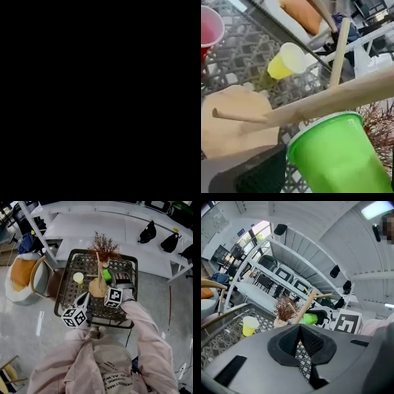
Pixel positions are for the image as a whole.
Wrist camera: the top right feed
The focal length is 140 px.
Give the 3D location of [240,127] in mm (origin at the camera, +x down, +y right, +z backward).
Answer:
(57, -104, -256)

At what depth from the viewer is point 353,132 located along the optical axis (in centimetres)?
9.5

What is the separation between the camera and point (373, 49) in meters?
1.091

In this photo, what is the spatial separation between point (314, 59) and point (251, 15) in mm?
257

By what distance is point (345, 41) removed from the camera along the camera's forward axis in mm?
111

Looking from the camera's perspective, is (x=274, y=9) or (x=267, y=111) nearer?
(x=267, y=111)

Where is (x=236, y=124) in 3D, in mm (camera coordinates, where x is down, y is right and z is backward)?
(50, -111, -255)

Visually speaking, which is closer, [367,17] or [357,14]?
[357,14]

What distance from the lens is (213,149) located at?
0.219 meters

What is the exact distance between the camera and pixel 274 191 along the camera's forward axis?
0.081 metres

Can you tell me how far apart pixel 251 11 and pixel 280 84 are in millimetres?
223

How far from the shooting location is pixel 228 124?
0.804 feet

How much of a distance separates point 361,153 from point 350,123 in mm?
24

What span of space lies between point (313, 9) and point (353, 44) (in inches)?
24.93

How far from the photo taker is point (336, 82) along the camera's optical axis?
0.113m

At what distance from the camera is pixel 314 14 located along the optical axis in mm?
1221

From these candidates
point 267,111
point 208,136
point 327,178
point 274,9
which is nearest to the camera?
point 327,178

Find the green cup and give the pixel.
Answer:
[346,182]
